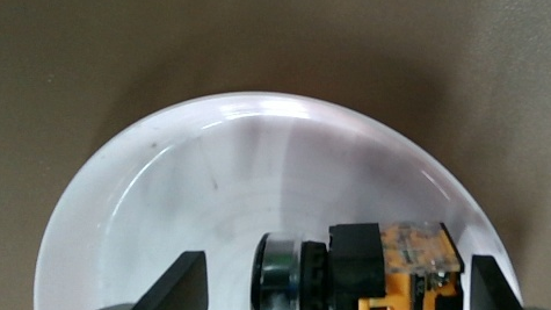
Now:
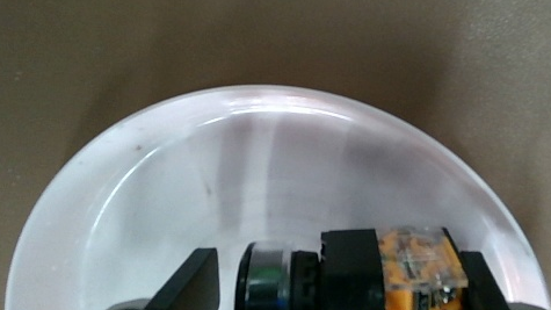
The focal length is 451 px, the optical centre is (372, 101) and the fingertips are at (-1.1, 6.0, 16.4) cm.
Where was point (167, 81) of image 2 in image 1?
[182, 85]
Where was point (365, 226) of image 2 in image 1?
[370, 221]
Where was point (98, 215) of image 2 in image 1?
[116, 204]
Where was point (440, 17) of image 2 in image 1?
[439, 41]
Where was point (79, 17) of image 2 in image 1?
[106, 25]
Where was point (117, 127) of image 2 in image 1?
[135, 126]
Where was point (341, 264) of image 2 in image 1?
[346, 253]
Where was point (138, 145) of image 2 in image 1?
[154, 143]
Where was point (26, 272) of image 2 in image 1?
[53, 252]
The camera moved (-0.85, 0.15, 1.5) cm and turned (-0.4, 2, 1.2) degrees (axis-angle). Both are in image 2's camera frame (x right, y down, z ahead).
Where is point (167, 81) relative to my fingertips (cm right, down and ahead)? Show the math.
In image 1: (182, 85)
Lens distortion: small
With the camera's turn undone = (182, 85) rotated by (0.4, -2, -1.2) degrees = (163, 86)
Shift in y = 86 − 81 = 5 px, too small to triangulate
Depth by eye ≈ 15.7 cm
Right of the camera = (x − centre x) × depth ÷ focal length = (167 − 372) × 15.7 ÷ 451 = -7.1 cm
Down from the camera = (y − centre y) × depth ÷ focal length = (81 − 101) × 15.7 ÷ 451 = -0.7 cm
Offset = (right, down, depth) − fingertips = (-7.1, -0.7, 15.7) − (-1.1, 6.0, 16.4) = (-6.0, -6.7, -0.7) cm
Between the fingers? no
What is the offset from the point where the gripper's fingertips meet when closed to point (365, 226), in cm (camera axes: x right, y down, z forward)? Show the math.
In image 1: (370, 221)
Lens distortion: small
With the camera's turn undone = (370, 221) rotated by (0.4, -2, -1.2) degrees = (357, 218)
Shift in x = 357 − 365 = -8 px, too small to triangulate
Depth by eye ≈ 15.6 cm
Right of the camera = (x − centre x) × depth ÷ focal length = (365 − 372) × 15.6 ÷ 451 = -0.2 cm
Down from the camera = (y − centre y) × depth ÷ focal length = (226 − 101) × 15.6 ÷ 451 = 4.3 cm
Offset = (right, down, depth) − fingertips = (-0.2, 4.3, 15.6) − (-1.1, 6.0, 16.4) = (0.9, -1.7, -0.8) cm
Between the fingers? maybe
